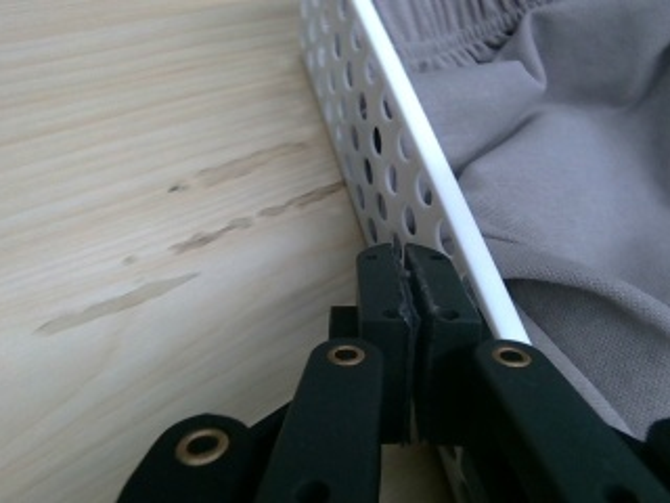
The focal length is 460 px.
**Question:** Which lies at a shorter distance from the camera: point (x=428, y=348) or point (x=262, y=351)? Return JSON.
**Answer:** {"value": "point (x=428, y=348)"}

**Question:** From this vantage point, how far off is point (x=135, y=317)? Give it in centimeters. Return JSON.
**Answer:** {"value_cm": 14.8}

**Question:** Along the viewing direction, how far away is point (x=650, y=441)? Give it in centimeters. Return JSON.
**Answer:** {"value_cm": 5.6}

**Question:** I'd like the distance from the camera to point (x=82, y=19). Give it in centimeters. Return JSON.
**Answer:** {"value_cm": 20.5}

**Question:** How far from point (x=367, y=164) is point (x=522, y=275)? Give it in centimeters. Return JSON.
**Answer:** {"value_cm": 6.5}

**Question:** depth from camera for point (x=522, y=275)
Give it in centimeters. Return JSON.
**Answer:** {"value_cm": 14.5}

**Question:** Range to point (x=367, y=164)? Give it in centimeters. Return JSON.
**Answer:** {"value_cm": 16.0}

